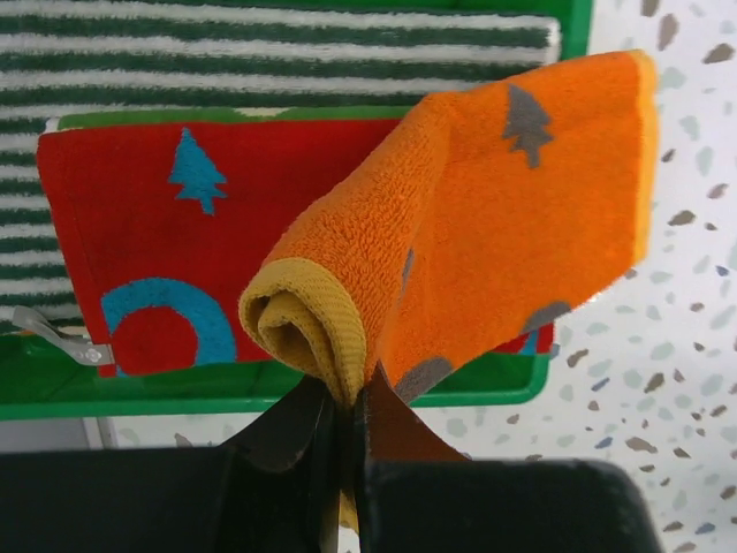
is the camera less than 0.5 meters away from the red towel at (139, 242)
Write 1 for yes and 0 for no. 1
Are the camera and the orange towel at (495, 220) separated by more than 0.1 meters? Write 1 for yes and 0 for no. 1
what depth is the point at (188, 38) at 0.225 meters
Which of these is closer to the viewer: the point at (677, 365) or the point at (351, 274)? the point at (351, 274)
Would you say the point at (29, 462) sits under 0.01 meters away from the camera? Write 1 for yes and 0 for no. 0
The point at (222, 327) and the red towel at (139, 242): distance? 0.060 meters
